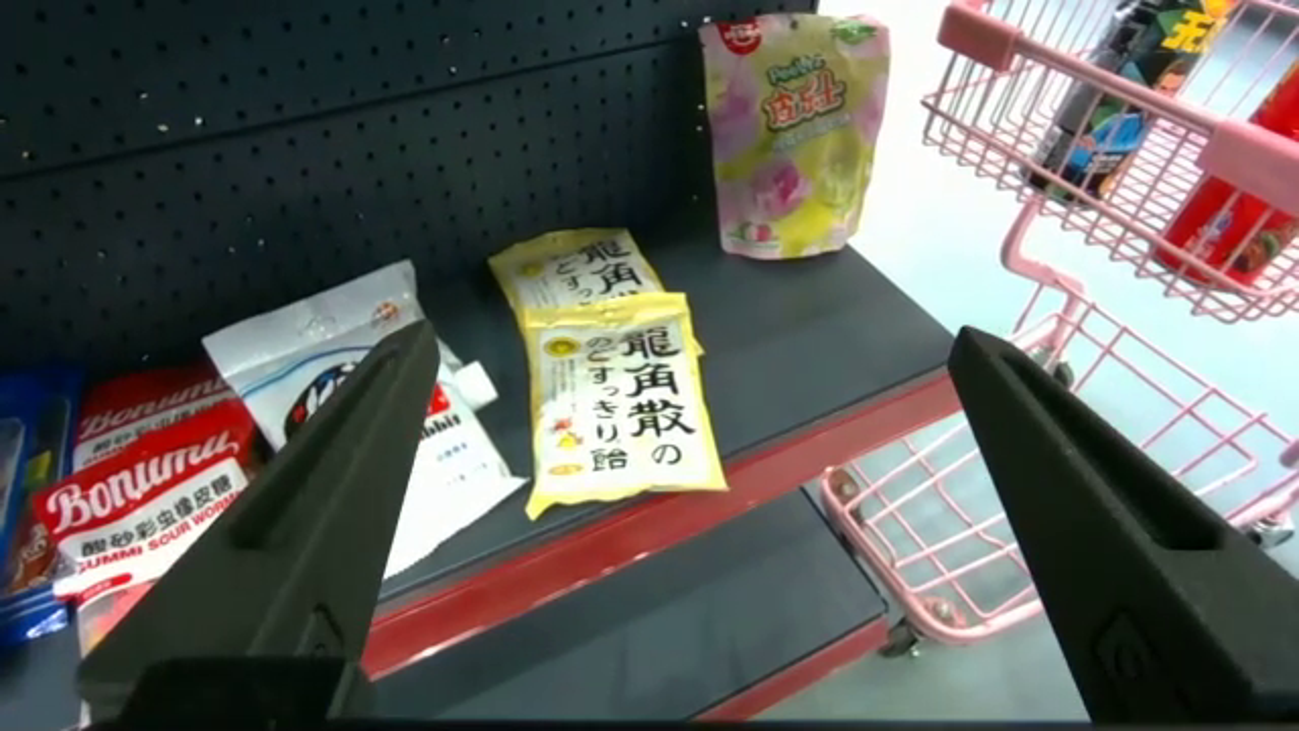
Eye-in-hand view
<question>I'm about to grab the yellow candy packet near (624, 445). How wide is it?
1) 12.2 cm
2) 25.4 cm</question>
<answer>1</answer>
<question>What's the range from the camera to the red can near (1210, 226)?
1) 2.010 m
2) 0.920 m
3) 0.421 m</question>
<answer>3</answer>
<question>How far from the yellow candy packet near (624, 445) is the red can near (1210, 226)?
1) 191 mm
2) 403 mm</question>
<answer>2</answer>
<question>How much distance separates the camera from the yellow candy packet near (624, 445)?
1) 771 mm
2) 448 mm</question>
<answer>2</answer>
